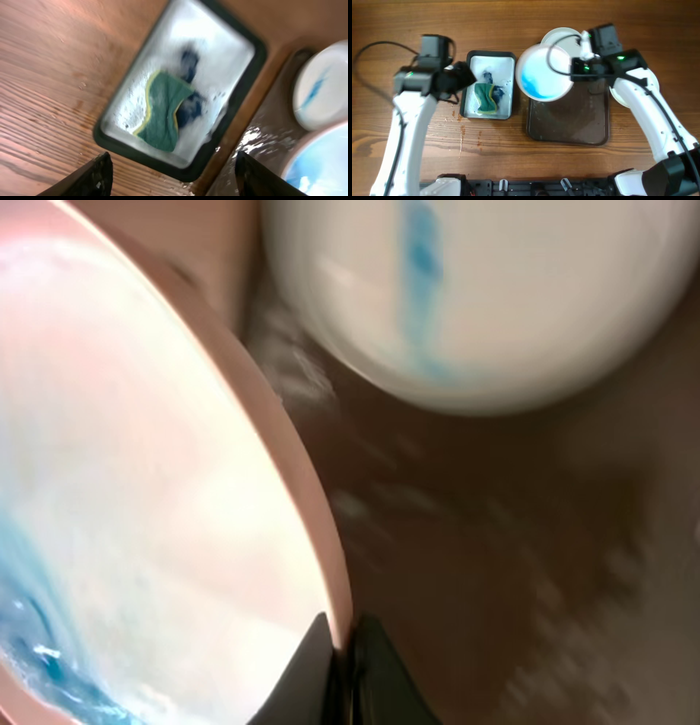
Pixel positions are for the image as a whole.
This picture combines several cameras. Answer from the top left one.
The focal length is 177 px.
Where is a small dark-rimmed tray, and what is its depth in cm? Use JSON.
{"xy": [108, 138], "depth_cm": 27.7}
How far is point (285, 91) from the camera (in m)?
0.362
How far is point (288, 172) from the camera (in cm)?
38.9
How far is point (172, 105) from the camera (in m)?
0.271
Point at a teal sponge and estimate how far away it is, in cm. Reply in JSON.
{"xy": [163, 109], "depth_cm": 27.0}
